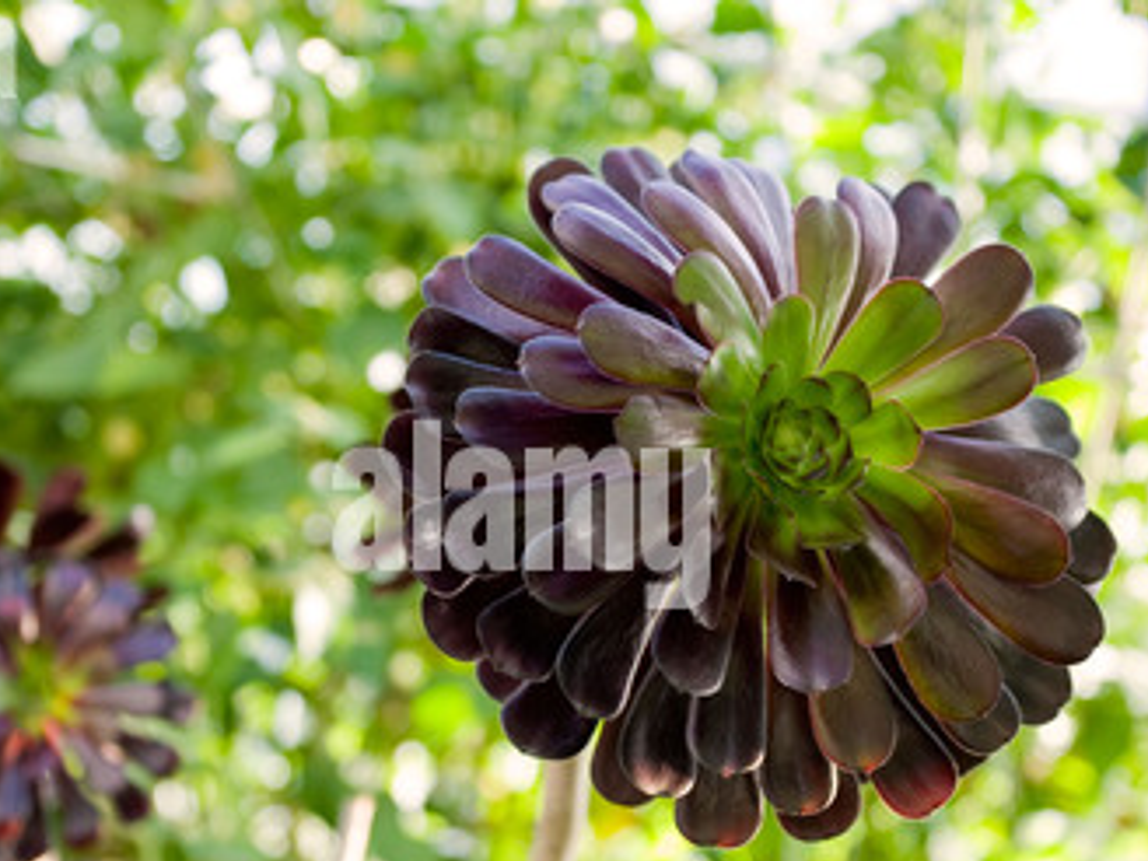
the depth at the dark purple succulent rosette located at (806, 498)? Answer in cm.
=> 54.8
need width of the dark purple succulent rosette located at (806, 498)
Answer in cm.
=> 18.8
